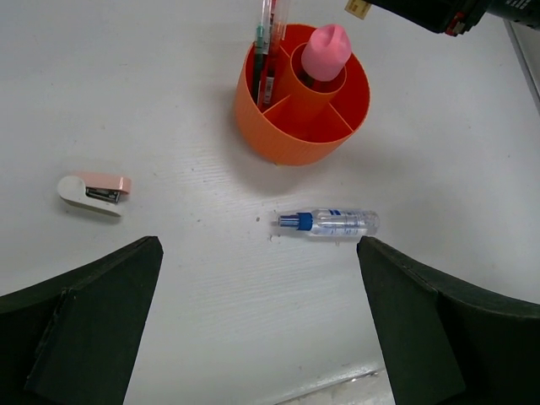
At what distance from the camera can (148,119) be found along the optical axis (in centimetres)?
39.0

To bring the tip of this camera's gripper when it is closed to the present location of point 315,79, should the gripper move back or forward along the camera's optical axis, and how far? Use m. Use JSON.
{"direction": "forward", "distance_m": 0.172}

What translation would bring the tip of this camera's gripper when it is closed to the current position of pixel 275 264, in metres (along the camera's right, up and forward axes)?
(0.009, -0.051, 0.243)

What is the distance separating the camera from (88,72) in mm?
383

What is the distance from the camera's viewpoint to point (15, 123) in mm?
349

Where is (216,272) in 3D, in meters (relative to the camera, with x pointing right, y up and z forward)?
(-0.063, -0.073, 0.372)

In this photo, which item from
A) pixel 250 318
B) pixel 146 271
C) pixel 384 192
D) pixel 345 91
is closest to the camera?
pixel 146 271

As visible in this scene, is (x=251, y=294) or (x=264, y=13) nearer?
(x=264, y=13)

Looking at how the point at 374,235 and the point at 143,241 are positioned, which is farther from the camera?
the point at 374,235

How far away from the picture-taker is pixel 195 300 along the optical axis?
35.8cm

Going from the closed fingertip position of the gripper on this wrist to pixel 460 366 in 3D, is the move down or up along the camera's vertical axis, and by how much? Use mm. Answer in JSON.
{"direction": "down", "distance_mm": 18}

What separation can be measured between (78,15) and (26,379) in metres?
0.461

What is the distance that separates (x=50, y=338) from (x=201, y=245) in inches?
11.76

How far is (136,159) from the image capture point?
376 mm

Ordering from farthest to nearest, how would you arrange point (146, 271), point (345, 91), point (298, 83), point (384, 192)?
point (384, 192) > point (345, 91) > point (298, 83) > point (146, 271)

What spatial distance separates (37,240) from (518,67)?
80.2cm

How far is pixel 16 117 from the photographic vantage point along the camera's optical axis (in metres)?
0.351

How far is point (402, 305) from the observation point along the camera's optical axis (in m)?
0.101

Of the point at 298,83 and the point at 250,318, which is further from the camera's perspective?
the point at 250,318

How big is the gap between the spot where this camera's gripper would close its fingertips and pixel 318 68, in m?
0.222

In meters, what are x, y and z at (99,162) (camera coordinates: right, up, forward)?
(-0.191, 0.050, 0.364)

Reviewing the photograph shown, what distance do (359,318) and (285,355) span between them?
0.104m

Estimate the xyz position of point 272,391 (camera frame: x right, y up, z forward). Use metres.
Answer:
(0.000, -0.200, 0.358)

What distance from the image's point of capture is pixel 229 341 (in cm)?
35.8

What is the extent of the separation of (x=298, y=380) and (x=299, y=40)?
0.390 meters

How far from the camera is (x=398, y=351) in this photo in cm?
10.5

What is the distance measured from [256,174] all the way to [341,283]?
0.564ft
